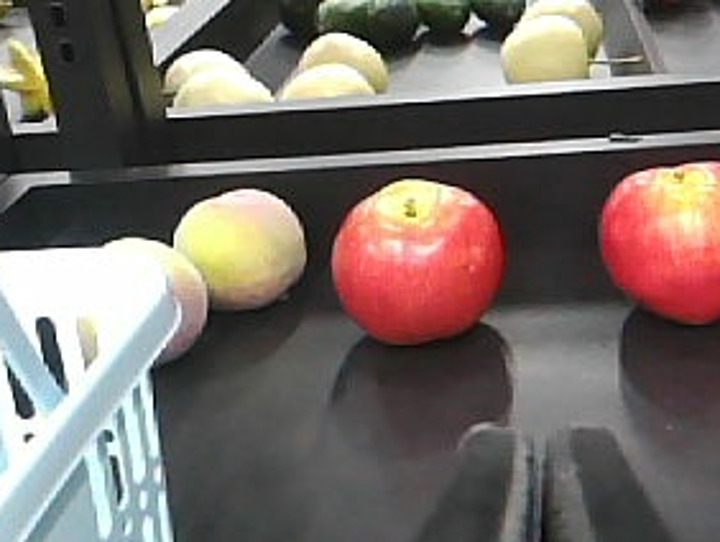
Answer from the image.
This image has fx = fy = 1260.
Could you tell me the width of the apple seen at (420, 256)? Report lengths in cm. About 9.8 centimetres, judging by the image.
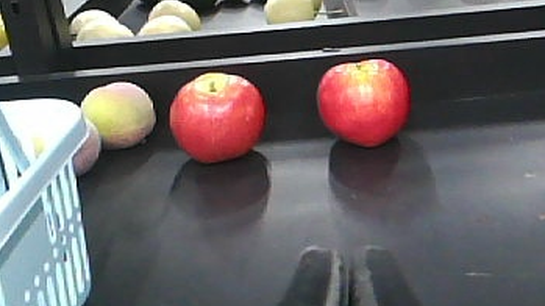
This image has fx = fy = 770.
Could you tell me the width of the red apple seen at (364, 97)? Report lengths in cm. About 9.8 centimetres, judging by the image.
